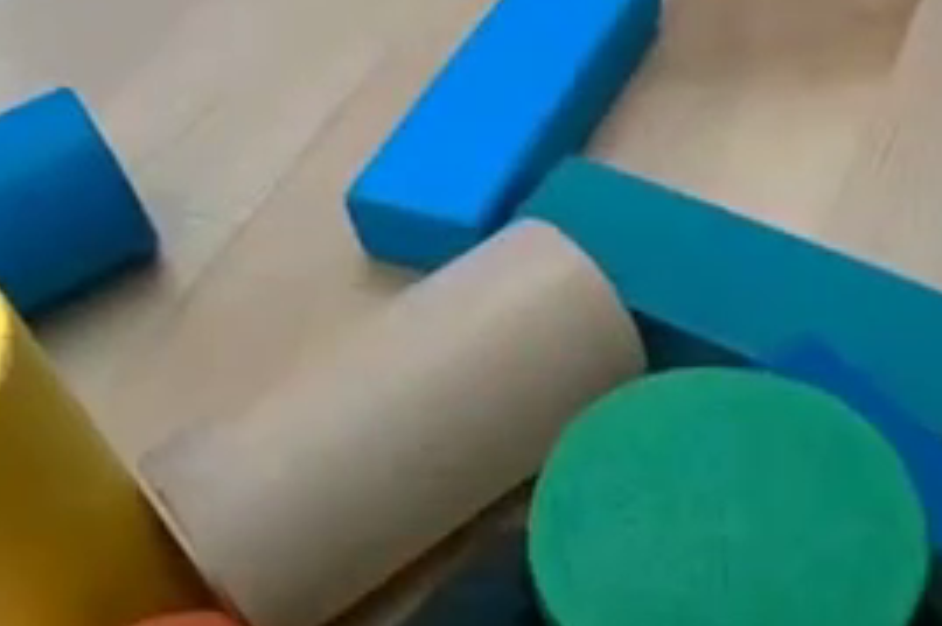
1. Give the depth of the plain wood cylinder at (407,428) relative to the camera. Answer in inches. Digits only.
5
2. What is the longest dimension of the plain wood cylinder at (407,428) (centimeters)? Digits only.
6
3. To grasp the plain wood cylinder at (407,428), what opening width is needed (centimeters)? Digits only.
3
